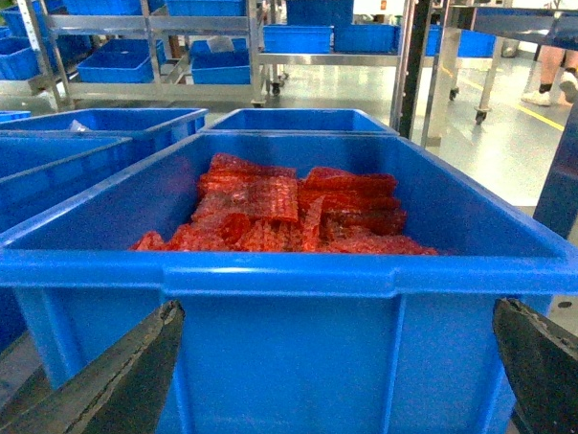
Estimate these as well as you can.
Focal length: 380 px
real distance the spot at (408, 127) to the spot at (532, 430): 35.1 in
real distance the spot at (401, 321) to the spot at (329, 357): 2.0 in
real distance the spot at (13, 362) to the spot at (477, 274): 15.3 in
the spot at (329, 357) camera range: 9.0 in
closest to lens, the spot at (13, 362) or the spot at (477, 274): the spot at (477, 274)
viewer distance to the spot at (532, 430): 3.3 in
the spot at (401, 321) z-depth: 8.4 in
